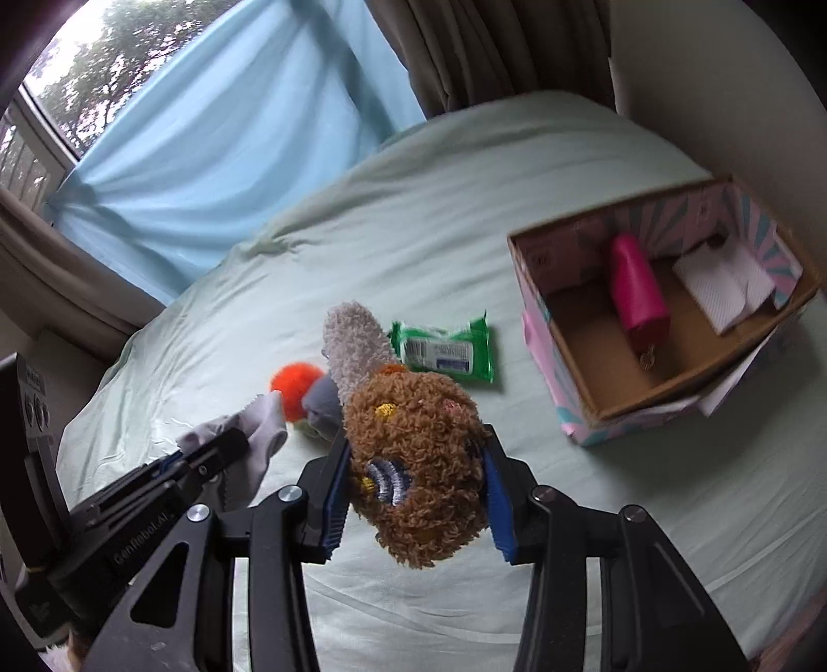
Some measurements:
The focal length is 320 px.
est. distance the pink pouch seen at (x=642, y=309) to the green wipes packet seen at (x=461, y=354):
174 mm
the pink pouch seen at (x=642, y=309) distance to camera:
207 mm
